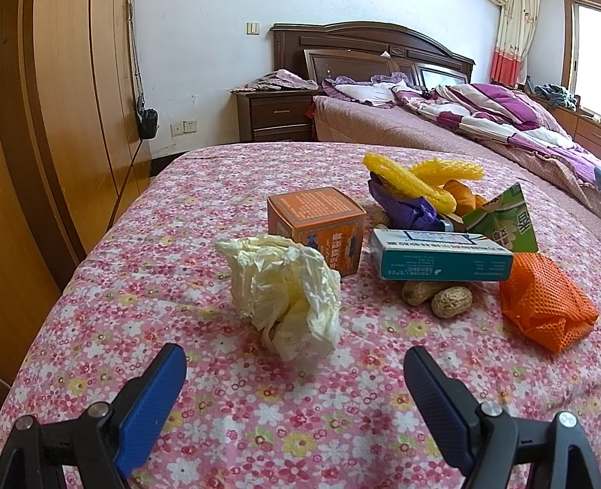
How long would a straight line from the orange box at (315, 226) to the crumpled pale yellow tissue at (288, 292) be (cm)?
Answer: 4.5
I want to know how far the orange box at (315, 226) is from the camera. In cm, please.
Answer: 16.1
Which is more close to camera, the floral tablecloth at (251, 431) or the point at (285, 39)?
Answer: floral tablecloth at (251, 431)
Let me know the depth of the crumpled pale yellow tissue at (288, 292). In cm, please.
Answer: 13.1
